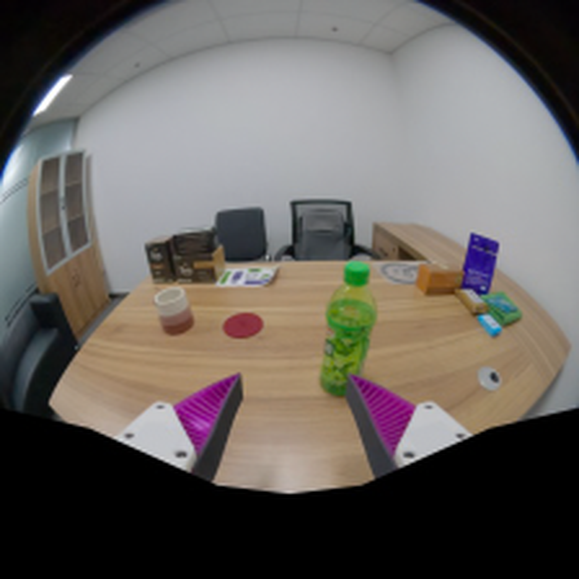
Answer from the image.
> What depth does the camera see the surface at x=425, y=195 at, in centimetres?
Close to 141.1 cm.
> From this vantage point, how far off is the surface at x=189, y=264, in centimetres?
That's 64.7 cm.
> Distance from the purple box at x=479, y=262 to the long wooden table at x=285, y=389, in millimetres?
The distance is about 686 mm.
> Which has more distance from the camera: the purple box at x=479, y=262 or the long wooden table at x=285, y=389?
The more distant is the purple box.
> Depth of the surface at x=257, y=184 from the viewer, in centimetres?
It's 168.3 cm away.
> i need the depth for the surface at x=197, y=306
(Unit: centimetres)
It's roughly 56.1 cm from the lens.
